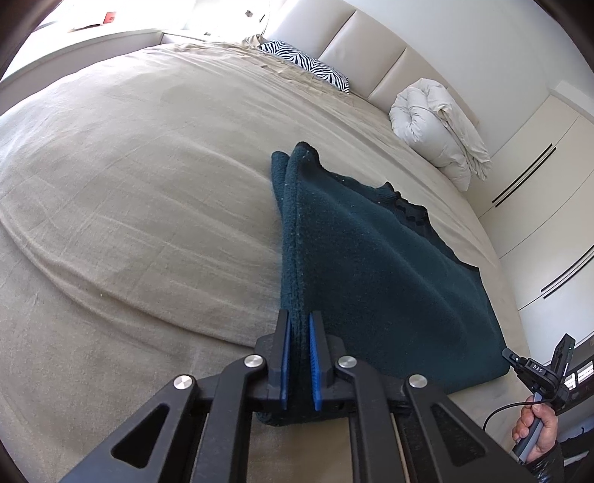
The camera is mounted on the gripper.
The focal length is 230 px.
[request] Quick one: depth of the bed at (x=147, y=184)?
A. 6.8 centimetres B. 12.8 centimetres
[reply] B
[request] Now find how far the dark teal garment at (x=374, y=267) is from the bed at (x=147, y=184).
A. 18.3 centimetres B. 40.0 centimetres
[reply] A
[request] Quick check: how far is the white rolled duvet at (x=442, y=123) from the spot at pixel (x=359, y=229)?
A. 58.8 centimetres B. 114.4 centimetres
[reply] B
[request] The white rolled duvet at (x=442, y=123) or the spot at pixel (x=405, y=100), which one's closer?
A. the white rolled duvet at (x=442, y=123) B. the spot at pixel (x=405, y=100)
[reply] A
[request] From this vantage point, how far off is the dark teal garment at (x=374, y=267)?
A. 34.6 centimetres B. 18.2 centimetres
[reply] B
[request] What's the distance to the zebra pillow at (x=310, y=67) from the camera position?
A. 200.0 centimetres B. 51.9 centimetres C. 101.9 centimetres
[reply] C
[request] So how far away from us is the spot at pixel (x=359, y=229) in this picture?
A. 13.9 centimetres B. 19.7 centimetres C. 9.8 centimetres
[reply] B
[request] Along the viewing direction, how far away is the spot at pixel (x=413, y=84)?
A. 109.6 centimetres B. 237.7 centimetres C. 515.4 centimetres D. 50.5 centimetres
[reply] A
